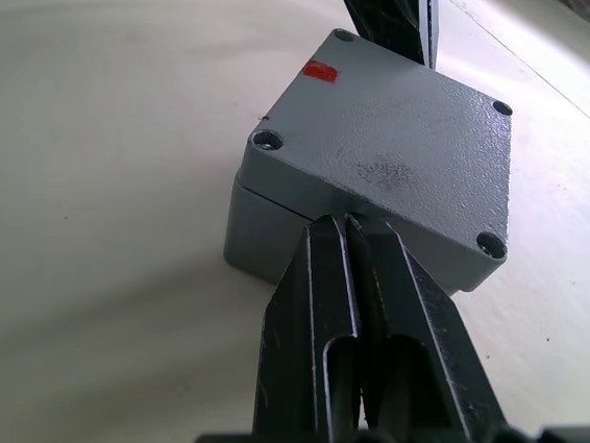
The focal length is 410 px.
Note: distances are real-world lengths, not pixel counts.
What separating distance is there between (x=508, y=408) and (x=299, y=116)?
116mm

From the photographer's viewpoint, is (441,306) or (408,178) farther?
(408,178)

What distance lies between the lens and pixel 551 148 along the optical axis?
0.788 feet

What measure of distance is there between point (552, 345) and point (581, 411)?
23 millimetres

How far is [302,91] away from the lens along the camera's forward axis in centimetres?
11.9

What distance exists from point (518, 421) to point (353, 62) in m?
0.13

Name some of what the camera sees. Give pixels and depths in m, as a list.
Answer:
- grey box (250, 228): 0.117 m

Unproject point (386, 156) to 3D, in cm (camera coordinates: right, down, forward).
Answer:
(2.5, -1.8, 11.1)

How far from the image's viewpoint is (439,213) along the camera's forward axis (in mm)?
102

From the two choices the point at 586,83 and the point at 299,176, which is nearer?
the point at 299,176

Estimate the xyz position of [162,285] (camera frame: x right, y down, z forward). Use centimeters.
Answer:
(-4.1, 1.9, 12.6)

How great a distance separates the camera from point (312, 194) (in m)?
0.10

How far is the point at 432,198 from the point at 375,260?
0.04 metres

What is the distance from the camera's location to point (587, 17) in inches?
15.57

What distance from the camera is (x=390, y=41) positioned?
146 millimetres

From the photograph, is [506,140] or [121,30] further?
[121,30]

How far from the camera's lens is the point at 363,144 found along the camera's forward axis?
4.39 inches

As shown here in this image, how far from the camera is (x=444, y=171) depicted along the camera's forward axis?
11.2 centimetres
